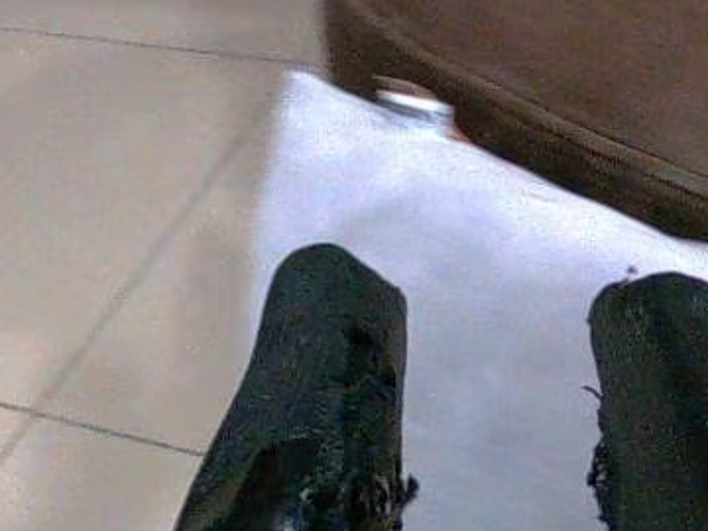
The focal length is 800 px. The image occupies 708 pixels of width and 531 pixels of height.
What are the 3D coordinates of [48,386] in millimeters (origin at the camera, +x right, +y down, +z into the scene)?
(-250, 99, 691)

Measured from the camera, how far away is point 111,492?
611mm

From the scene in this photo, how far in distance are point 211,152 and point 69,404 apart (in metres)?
0.325

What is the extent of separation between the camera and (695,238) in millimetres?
281

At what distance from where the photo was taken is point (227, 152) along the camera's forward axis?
884 mm

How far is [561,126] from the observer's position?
0.294 meters

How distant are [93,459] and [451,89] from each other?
44.3 centimetres

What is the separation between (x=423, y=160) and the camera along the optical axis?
0.280 meters

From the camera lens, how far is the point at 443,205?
0.860 feet

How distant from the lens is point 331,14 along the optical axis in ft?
1.337

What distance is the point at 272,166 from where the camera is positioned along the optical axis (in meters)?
0.329

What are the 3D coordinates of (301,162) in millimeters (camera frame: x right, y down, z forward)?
(-20, -40, 314)

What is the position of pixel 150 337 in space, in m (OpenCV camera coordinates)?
(-0.174, 0.062, 0.715)

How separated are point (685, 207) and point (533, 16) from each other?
0.098 meters

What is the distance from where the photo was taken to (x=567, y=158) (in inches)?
11.77

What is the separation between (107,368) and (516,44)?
0.501m
